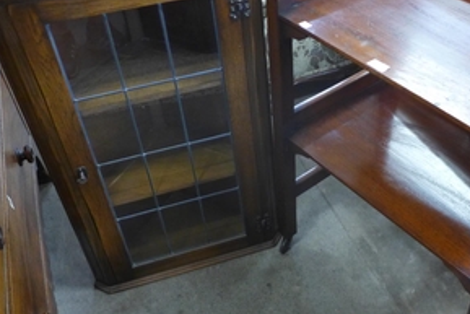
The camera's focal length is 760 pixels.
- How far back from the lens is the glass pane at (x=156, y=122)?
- Roughly 172 centimeters
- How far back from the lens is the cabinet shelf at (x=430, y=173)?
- Roughly 172 centimeters
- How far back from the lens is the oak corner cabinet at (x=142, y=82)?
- Roughly 164 centimeters
